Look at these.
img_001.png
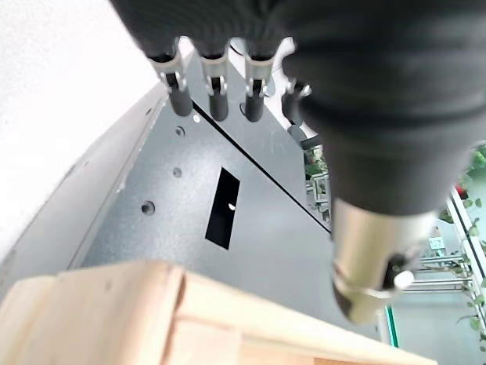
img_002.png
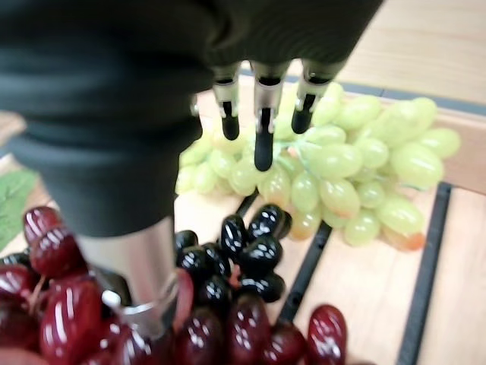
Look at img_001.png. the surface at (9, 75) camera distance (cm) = 53.4
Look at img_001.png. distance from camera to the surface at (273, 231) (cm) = 33.8
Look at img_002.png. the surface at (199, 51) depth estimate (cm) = 5.2
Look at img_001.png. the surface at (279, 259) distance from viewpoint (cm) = 32.8
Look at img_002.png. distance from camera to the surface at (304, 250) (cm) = 18.5
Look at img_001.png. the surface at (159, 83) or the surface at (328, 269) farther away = surface at (328, 269)
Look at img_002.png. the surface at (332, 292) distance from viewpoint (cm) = 16.7
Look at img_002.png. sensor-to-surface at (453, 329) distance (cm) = 14.5
